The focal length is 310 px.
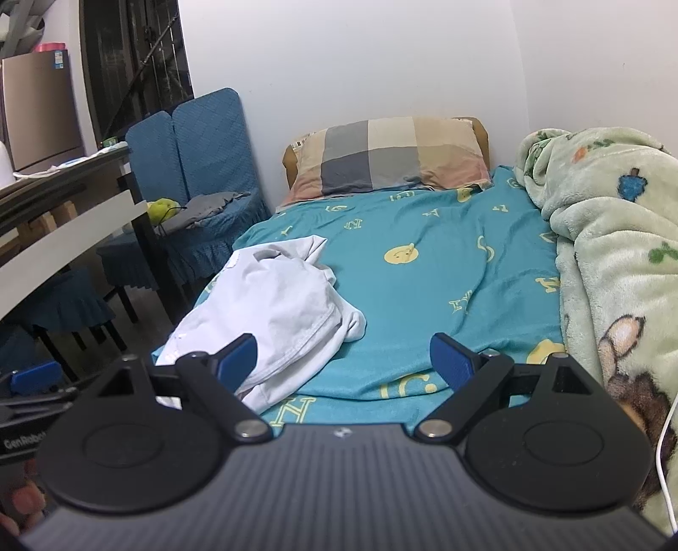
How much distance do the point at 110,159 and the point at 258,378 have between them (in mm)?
748

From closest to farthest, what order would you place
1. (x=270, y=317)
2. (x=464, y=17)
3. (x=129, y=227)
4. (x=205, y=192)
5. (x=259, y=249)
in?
(x=270, y=317)
(x=259, y=249)
(x=464, y=17)
(x=129, y=227)
(x=205, y=192)

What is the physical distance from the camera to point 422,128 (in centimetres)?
106.7

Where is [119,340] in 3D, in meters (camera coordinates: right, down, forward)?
(-1.006, 0.354, 1.118)

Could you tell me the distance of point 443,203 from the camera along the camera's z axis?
82.5cm

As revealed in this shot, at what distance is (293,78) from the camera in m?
1.212

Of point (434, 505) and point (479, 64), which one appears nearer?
point (434, 505)

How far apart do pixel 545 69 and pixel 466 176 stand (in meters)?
0.638

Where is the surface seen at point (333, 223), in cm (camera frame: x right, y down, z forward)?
(-2.9, -9.9, 81.5)

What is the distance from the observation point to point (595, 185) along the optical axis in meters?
0.347

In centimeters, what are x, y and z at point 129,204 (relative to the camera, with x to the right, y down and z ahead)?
(-61.0, -16.1, 73.4)

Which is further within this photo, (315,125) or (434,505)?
(315,125)

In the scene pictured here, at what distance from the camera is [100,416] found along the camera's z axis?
47 millimetres

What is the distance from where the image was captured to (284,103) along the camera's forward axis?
50.02 inches

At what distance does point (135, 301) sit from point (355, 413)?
170.7 centimetres

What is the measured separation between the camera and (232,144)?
4.392 ft

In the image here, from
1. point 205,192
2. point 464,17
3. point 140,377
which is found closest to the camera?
point 140,377

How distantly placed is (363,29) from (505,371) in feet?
4.694

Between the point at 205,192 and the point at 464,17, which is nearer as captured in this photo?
the point at 464,17

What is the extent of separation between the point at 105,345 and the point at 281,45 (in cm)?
164.3

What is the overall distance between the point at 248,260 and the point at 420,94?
3.688ft

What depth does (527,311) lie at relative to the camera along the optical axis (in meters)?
0.413

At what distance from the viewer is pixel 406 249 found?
2.025ft
